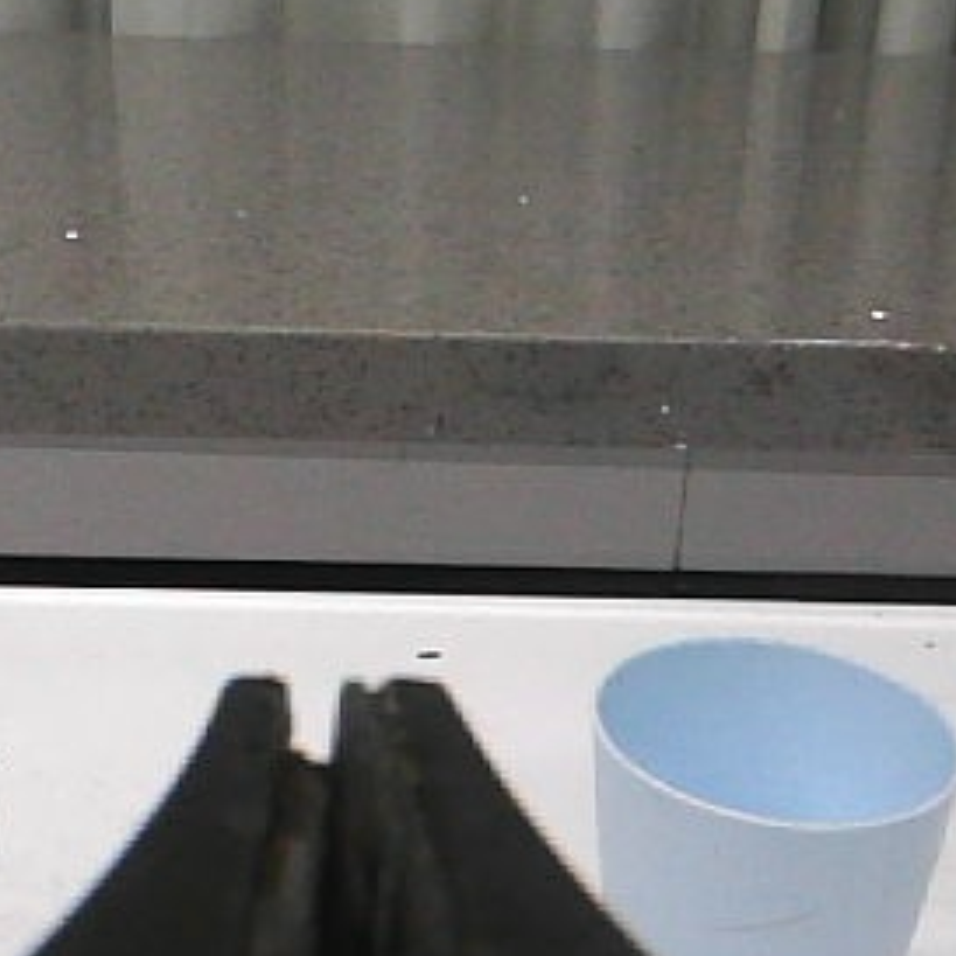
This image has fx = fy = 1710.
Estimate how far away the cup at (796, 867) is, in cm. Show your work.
Real span: about 6.8 cm
Opposite edges: (597, 804), (924, 909)
Span in pixels = sqrt((924 - 597)^2 + (909 - 804)^2) = 343 px
Depth = focal length * real span / span in pixels = 1710 * 6.8 / 343 = 33.9 cm
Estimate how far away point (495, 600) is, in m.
0.60
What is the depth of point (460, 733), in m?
0.12
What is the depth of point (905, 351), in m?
0.57
